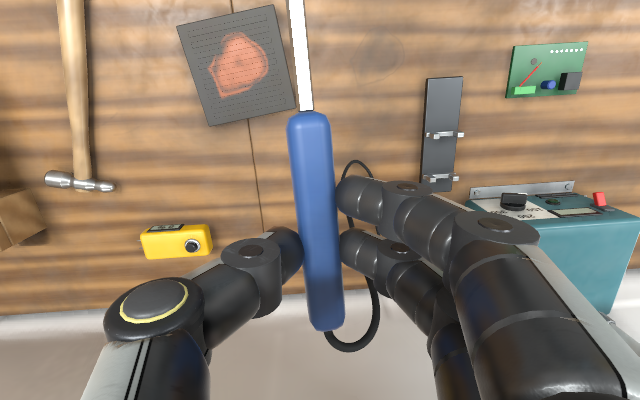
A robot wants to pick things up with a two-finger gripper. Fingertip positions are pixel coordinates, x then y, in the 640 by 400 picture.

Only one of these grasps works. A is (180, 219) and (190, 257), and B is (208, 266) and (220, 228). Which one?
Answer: A

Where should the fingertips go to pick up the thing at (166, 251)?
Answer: [[173, 220], [183, 257]]

